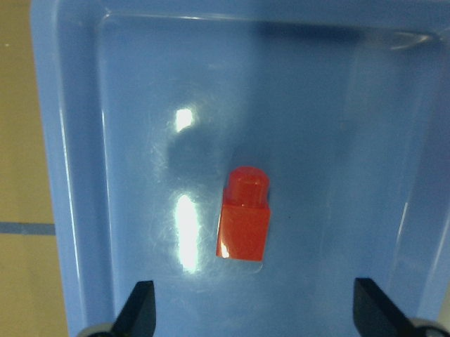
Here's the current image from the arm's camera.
- Can you estimate how long the red block is (cm)?
= 6.1
- Estimate the red block's real width, not how big it looks in the image. Give it in cm.
= 3.0
- How far does the red block at (243, 221) sit from the blue tray at (64, 175) (cm)?
= 11.4
- I'd like the distance from the camera to the red block. Give it in cm.
= 20.5
